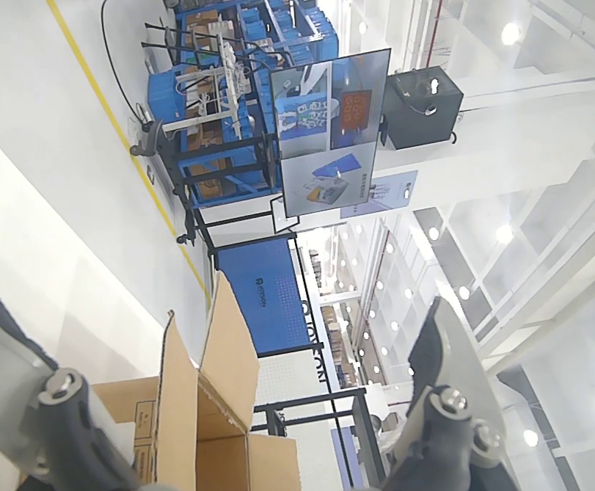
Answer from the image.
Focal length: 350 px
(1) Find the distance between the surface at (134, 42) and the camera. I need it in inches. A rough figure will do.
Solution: It's about 116 inches away.
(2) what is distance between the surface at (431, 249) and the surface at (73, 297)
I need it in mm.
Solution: Roughly 5780 millimetres in a straight line.
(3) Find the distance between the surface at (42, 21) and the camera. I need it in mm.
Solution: About 1592 millimetres.
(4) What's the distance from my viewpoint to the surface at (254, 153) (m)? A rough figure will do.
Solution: Its depth is about 3.06 metres.
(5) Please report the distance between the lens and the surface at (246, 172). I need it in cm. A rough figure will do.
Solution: The surface at (246, 172) sits about 327 centimetres away.
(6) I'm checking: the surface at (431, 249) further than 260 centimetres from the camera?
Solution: yes
